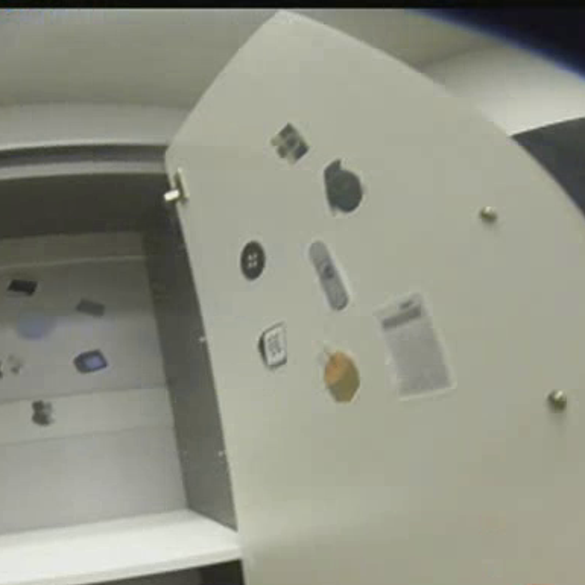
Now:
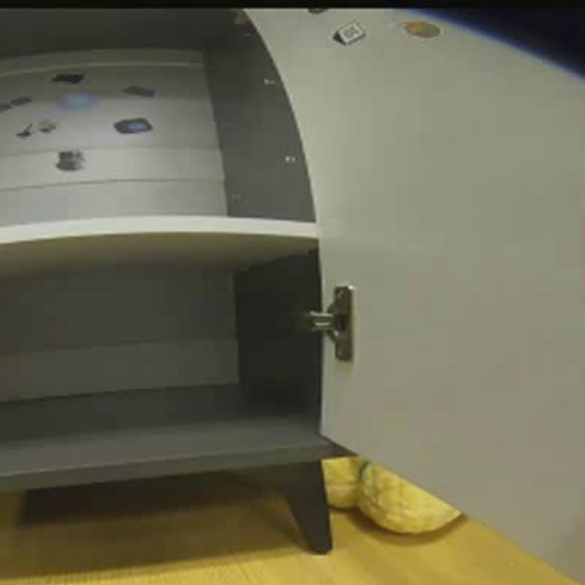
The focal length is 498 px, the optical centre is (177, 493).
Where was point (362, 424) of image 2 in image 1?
out of view
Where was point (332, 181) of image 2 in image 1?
[249, 498]
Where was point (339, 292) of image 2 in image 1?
[258, 578]
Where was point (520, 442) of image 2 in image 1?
out of view
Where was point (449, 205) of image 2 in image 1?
[316, 557]
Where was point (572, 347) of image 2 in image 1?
out of view
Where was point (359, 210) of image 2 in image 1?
[267, 529]
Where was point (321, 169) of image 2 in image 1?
[242, 484]
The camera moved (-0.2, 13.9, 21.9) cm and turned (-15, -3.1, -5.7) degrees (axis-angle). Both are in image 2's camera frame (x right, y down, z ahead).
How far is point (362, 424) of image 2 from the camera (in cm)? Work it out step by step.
In image 1: out of view, so can't triangulate
Depth ~ 33.6 cm
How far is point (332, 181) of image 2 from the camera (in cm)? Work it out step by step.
In image 1: (249, 498)
Lens distortion: too large to triangulate
Depth ~ 27.9 cm
